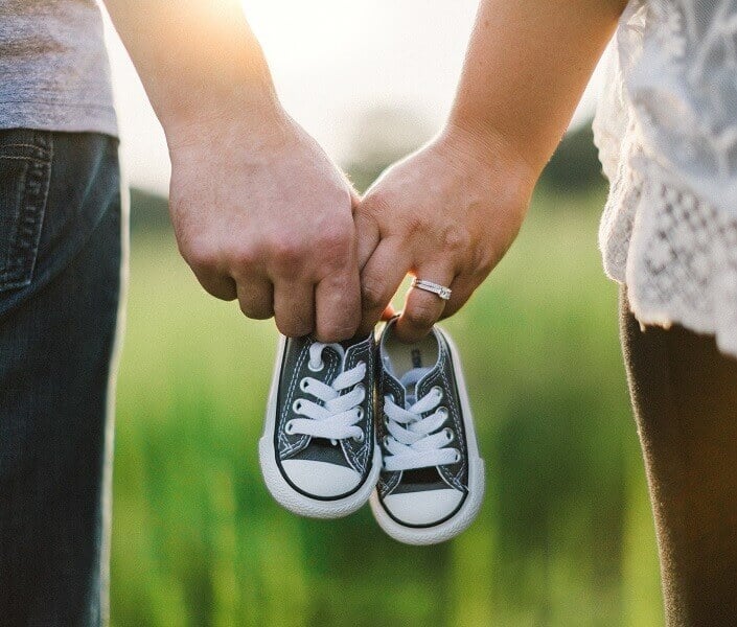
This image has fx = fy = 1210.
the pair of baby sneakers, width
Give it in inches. 4.4
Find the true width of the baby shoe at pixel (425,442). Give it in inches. 1.9
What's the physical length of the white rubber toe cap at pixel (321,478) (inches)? 1.5
